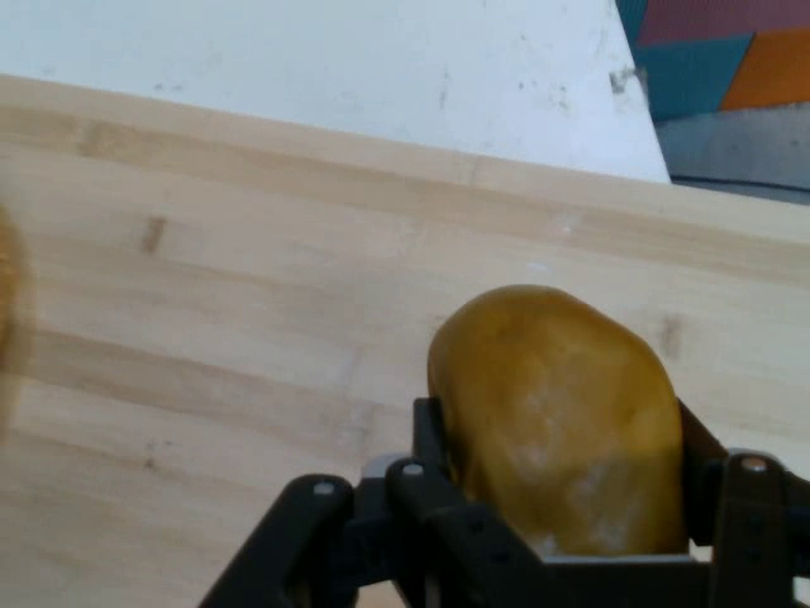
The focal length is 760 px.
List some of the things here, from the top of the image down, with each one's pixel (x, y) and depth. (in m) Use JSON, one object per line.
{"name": "colorful foam mat", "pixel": [695, 56], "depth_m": 0.915}
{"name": "wooden board", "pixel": [222, 310], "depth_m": 0.360}

